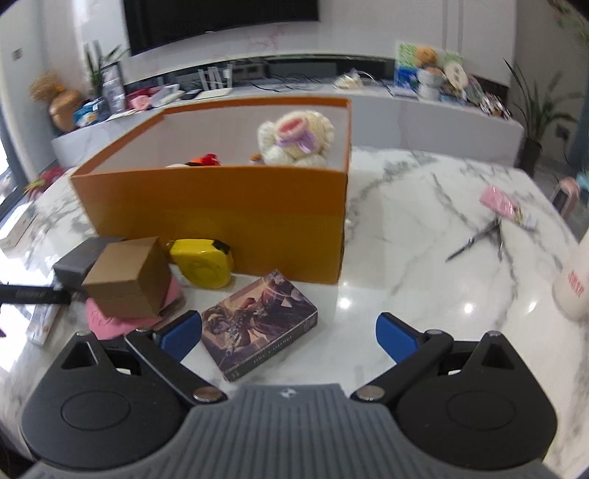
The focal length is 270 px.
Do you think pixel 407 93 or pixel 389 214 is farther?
pixel 407 93

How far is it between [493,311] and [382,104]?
1.274 m

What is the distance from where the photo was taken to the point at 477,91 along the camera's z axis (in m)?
1.122

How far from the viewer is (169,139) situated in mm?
406

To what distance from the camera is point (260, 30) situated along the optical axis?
1193 millimetres

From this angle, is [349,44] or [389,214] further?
[349,44]

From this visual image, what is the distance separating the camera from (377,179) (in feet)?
1.268

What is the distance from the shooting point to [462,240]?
0.286m

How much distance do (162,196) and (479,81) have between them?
180.2 centimetres

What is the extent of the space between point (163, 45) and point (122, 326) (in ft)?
5.718

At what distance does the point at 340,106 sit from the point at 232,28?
1344 mm

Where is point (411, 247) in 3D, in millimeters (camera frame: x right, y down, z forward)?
(134, -2, 283)

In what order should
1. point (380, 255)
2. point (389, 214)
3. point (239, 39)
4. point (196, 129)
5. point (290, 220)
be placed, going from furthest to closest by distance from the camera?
point (239, 39), point (196, 129), point (389, 214), point (380, 255), point (290, 220)

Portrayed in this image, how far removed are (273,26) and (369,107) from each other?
0.717 meters

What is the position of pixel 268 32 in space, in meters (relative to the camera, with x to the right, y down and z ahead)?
(-0.118, -1.211, 1.197)

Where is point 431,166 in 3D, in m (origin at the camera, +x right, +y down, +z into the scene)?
(0.244, -0.140, 0.415)

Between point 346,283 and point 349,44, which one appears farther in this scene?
point 349,44

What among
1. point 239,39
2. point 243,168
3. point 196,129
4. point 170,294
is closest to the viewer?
point 243,168

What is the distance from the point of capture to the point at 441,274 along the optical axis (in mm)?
253

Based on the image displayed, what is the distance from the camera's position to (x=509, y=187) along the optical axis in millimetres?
368

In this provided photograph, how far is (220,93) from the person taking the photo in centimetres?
134.0

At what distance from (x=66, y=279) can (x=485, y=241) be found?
484 millimetres

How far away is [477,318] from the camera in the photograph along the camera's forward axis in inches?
8.29
